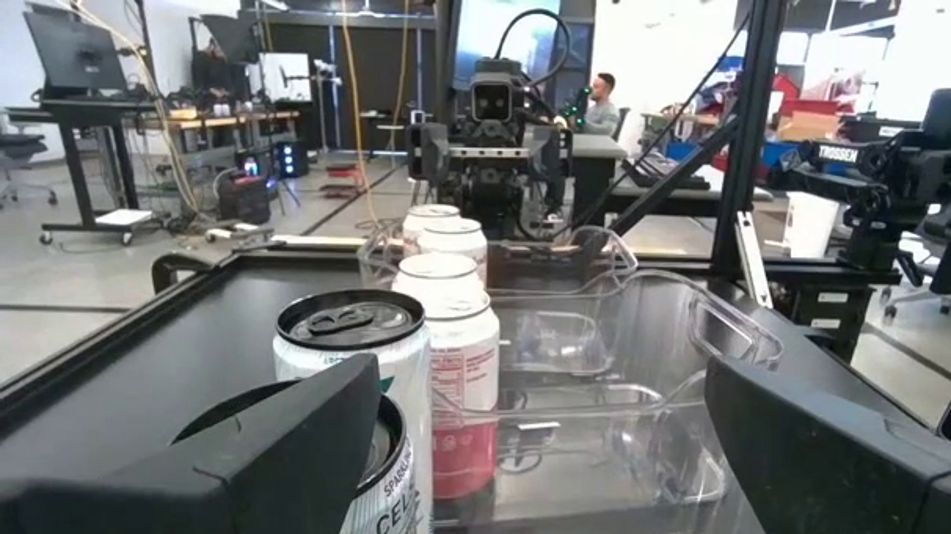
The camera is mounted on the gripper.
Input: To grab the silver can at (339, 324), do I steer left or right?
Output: left
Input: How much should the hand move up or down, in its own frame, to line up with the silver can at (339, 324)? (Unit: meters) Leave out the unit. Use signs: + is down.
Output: 0.022
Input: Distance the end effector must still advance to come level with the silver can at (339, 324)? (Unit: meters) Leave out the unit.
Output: 0.077
